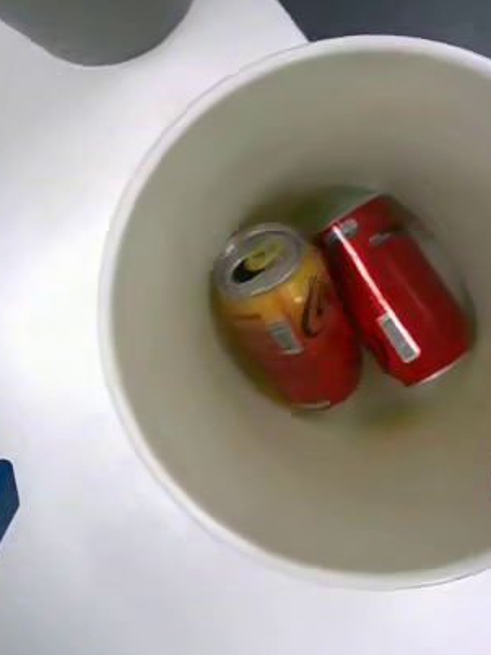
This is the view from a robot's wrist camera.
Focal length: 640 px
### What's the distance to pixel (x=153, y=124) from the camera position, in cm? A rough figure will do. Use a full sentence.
The z-distance from the camera to pixel (x=153, y=124) is 50 cm.

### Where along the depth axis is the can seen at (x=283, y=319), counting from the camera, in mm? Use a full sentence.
The can seen at (x=283, y=319) appears at a camera distance of 358 mm.

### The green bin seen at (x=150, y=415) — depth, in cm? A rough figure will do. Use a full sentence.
The z-distance from the camera to the green bin seen at (x=150, y=415) is 27 cm.

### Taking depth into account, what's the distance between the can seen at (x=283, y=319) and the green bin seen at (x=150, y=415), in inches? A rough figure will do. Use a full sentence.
The can seen at (x=283, y=319) and the green bin seen at (x=150, y=415) sit about 5 in from each other.

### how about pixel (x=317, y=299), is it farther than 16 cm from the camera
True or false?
true

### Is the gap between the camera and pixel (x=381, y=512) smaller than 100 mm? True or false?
false

